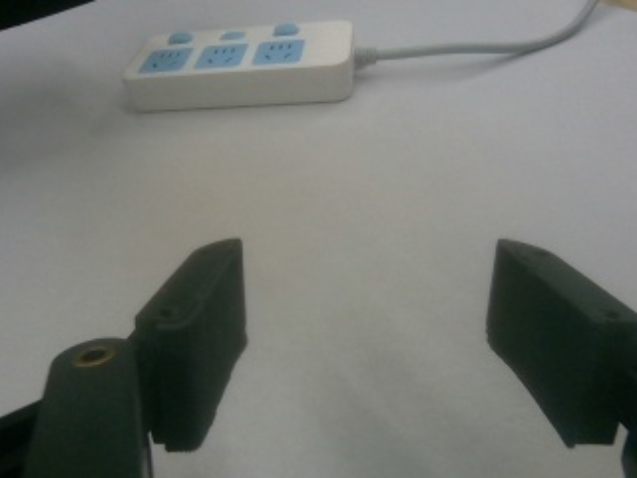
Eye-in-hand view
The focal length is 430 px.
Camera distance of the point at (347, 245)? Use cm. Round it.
22 cm
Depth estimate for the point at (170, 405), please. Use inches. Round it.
3 in
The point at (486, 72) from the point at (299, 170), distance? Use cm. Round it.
16 cm
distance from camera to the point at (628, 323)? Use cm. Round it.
7 cm
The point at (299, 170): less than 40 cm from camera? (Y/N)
Y
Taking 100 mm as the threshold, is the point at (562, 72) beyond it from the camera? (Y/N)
Y
